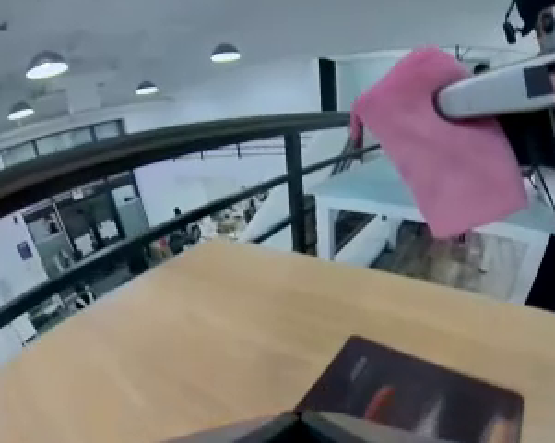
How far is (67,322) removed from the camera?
0.385m

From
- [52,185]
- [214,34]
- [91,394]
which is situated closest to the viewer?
[91,394]

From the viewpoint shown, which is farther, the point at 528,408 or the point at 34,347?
the point at 34,347

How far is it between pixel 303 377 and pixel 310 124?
1.038 meters

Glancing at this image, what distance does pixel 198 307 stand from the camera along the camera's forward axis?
394 millimetres

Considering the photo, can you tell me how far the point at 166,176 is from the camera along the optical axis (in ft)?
20.692

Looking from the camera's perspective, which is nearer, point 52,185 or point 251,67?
point 52,185

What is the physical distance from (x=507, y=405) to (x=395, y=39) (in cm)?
558.7

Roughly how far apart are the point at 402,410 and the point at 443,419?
38mm

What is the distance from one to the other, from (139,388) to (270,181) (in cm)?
83.6

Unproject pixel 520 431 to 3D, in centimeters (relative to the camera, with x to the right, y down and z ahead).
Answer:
(21.5, 17.4, 14.9)

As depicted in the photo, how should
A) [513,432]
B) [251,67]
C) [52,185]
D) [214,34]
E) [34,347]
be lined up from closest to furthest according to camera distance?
1. [513,432]
2. [34,347]
3. [52,185]
4. [214,34]
5. [251,67]

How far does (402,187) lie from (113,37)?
17.603 ft

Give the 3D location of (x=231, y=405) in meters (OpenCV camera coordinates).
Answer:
(-0.047, 0.176, 0.230)

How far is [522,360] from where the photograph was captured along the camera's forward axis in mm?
217

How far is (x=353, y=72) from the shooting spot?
17.884 feet

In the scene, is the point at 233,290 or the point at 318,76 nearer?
the point at 233,290

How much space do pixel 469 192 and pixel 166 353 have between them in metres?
0.359

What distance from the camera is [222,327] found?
34.4 cm

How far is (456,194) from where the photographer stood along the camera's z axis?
19.0cm

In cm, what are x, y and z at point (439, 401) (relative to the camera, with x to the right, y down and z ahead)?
(15.2, 16.3, 20.0)

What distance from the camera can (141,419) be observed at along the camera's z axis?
0.218m

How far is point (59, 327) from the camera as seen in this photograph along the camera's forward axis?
374 millimetres
